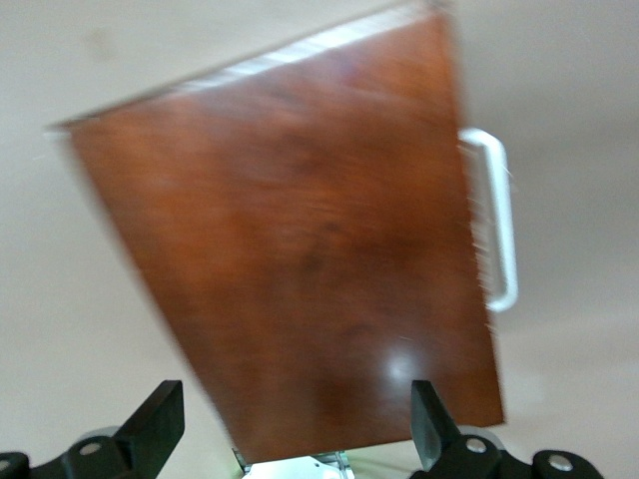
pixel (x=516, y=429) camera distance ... 0.622 metres
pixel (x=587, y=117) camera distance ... 0.423 metres
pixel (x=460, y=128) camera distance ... 0.238 metres
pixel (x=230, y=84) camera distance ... 0.235 metres
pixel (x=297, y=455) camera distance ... 0.377 metres
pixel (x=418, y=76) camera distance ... 0.227 metres
